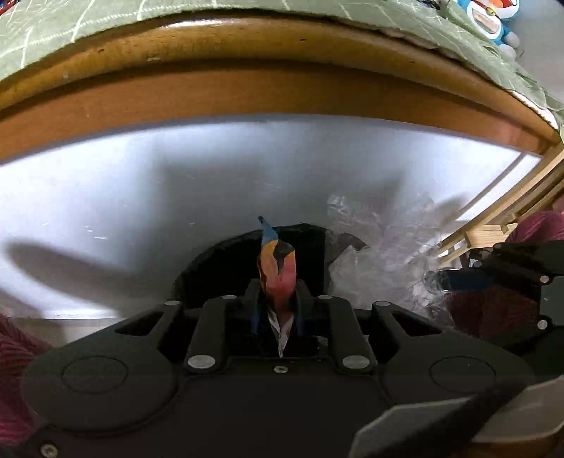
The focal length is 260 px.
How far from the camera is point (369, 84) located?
13.9cm

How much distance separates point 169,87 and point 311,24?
7.8 cm

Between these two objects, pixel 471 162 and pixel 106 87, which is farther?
pixel 471 162

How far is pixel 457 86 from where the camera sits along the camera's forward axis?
13.2 cm

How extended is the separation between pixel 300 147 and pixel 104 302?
493mm

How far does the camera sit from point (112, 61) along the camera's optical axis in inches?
3.22

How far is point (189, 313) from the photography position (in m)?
0.09

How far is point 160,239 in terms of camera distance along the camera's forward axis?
0.29 metres

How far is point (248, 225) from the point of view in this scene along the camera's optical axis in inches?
12.25

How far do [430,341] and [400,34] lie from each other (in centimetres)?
14.0

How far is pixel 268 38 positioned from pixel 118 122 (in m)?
0.10

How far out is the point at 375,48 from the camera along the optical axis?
4.16 inches

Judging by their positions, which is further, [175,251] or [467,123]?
[175,251]

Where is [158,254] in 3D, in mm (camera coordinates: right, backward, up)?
(-161, -321, -43)

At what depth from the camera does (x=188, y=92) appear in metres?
0.12

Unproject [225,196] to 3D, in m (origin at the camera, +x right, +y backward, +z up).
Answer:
(-0.054, -0.252, 0.025)

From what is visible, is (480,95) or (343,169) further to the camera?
(343,169)

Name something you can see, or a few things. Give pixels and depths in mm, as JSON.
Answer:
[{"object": "snack wrapper", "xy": [276, 271], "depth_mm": 132}]
